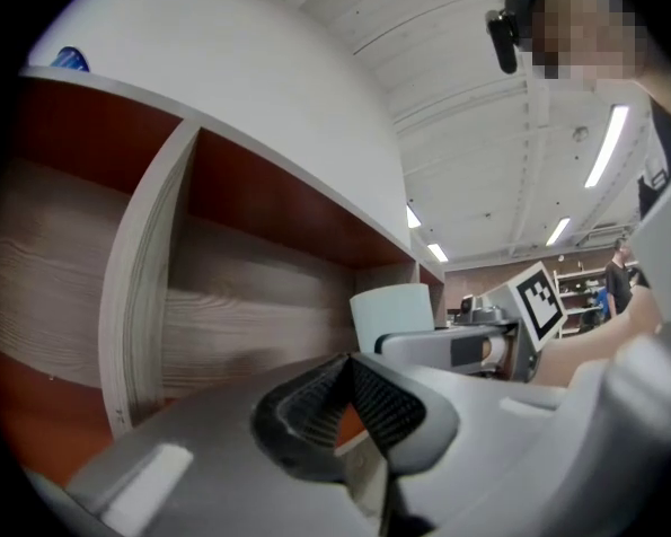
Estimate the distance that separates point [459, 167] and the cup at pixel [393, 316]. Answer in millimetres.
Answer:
2476 mm
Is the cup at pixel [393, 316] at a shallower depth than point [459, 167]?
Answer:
yep
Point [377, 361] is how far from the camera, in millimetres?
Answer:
91 mm
